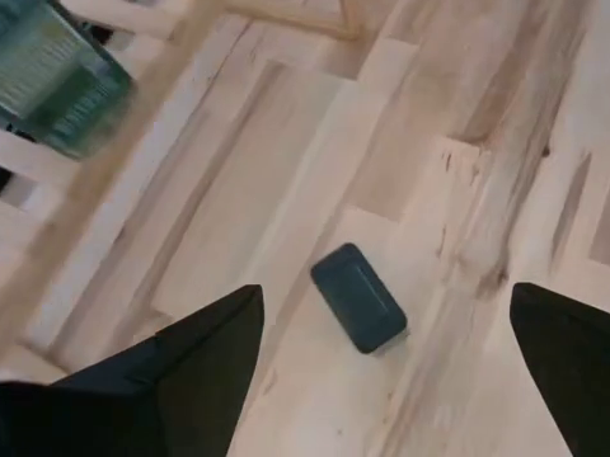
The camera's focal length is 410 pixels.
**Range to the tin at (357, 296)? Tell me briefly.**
Depth: 9.1 inches.

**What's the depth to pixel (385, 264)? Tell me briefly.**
Close to 12.0 inches.

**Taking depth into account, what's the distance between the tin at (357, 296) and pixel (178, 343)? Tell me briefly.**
Just about 6.6 inches.

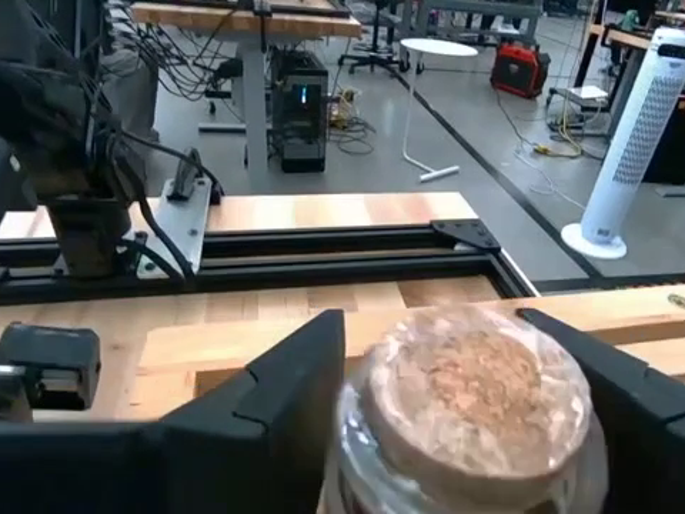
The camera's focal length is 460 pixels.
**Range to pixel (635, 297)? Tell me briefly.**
Depth: 6.7 inches.

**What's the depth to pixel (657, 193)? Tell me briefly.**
Close to 102.1 inches.

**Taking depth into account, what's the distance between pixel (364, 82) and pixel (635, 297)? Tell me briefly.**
Just about 163.9 inches.

